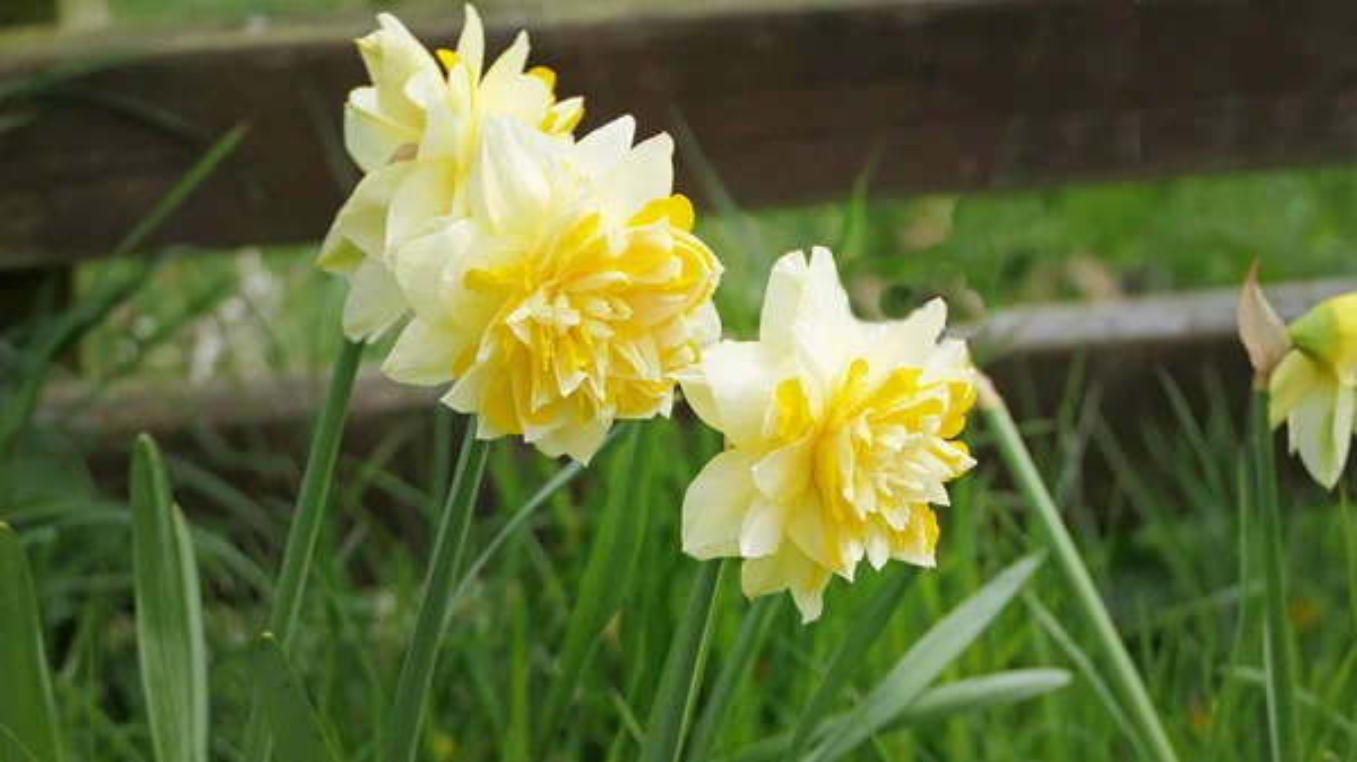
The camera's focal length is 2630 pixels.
Width across the yellow petal located at (733, 390), please. Answer in cm. Digits only. 2.5
How much jaw opening does the yellow ruffled center located at (595, 319) require? Answer in cm. Digits only. 6.6
depth from camera for the yellow ruffled center located at (595, 319)
Answer in cm. Digits only. 64.5
